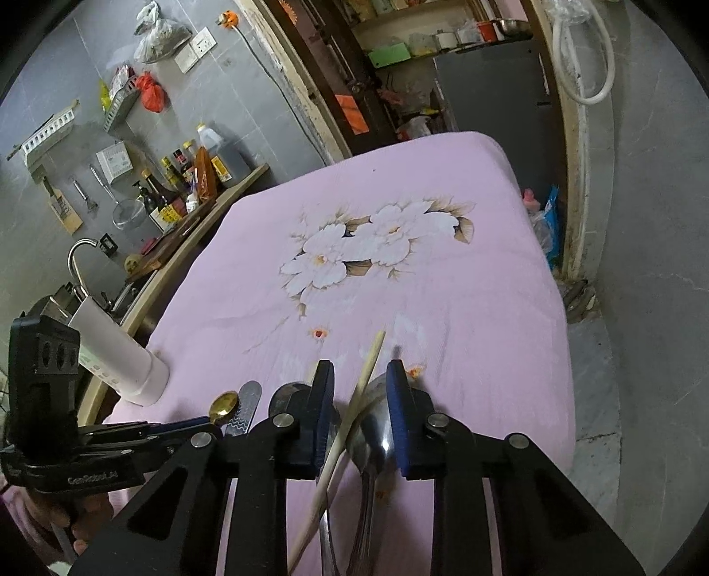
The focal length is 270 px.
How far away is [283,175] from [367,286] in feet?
2.523

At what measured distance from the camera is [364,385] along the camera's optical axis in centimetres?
13.2

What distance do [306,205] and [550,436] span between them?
0.362 meters

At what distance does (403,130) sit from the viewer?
1362 millimetres

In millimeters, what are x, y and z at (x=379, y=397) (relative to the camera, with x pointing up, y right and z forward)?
(-45, 11, 121)

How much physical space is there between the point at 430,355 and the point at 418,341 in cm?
1.2

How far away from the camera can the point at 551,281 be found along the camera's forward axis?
0.141 meters

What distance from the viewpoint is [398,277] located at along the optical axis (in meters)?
0.189

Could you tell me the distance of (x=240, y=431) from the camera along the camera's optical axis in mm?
154

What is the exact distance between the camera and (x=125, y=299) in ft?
2.211

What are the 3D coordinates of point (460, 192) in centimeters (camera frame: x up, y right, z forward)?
(9.9, 9.6, 22.6)

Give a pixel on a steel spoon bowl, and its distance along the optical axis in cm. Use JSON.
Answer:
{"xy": [377, 425], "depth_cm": 11.2}

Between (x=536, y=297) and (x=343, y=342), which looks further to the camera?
(x=343, y=342)

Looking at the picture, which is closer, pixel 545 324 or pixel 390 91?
pixel 545 324

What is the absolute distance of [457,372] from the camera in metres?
0.125

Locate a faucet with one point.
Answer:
(72, 256)

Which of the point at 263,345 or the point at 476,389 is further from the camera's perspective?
the point at 263,345

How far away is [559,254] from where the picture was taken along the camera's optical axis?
33.77 inches

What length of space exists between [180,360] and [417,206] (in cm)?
29.4
